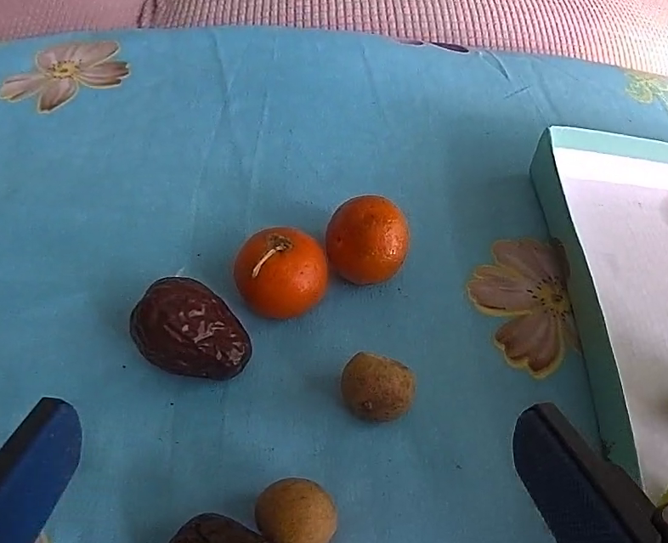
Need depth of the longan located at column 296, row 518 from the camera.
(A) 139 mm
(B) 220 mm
(A) 139 mm
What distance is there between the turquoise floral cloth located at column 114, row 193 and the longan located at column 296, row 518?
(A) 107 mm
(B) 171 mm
(B) 171 mm
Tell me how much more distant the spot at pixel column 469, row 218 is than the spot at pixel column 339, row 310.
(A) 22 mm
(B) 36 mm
(B) 36 mm
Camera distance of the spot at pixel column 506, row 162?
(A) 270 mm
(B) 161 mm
(A) 270 mm
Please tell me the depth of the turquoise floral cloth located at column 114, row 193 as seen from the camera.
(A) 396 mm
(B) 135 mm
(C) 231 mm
(C) 231 mm
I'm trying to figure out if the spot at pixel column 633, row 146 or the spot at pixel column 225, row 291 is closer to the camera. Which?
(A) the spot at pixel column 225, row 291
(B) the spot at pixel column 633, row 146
(A) the spot at pixel column 225, row 291
